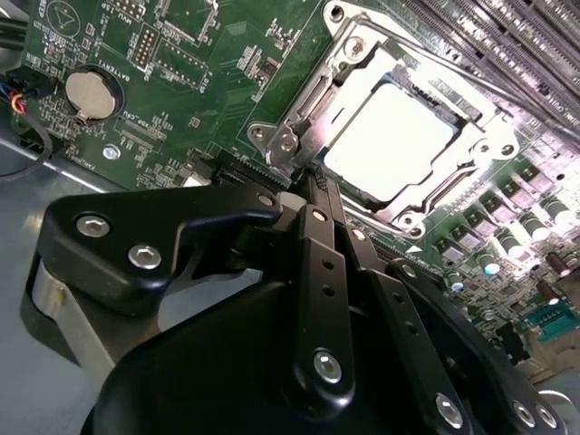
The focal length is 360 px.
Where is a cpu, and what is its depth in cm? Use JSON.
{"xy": [389, 141], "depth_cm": 15.0}
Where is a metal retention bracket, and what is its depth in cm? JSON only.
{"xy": [299, 127], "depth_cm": 15.1}
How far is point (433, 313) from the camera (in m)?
0.105
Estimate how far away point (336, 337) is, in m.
0.072
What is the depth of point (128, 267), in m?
0.070
